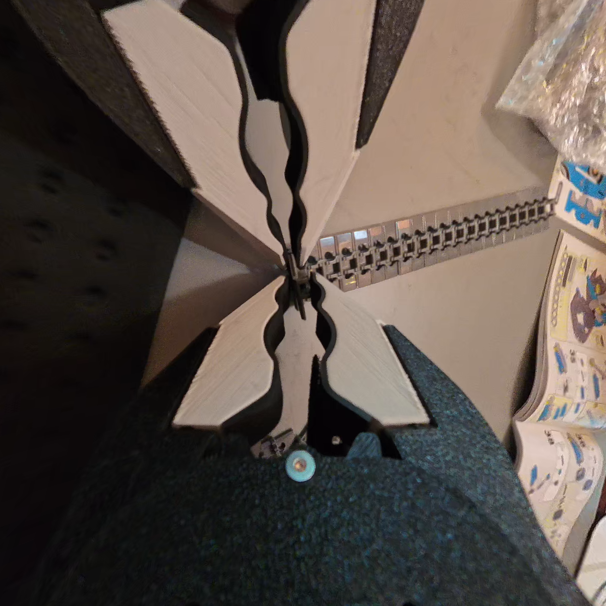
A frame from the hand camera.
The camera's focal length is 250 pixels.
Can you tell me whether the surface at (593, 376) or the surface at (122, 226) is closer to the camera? The surface at (122, 226).
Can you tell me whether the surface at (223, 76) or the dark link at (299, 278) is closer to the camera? The surface at (223, 76).
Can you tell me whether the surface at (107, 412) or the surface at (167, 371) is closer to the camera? The surface at (167, 371).
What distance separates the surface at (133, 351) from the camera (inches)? 5.0 inches.
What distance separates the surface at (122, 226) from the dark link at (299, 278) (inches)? 3.4 inches.
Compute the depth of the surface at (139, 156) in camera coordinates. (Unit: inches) 4.6 inches.
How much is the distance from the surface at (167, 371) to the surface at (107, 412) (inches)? 3.0 inches.
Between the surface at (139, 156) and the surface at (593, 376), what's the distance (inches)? 16.0 inches.
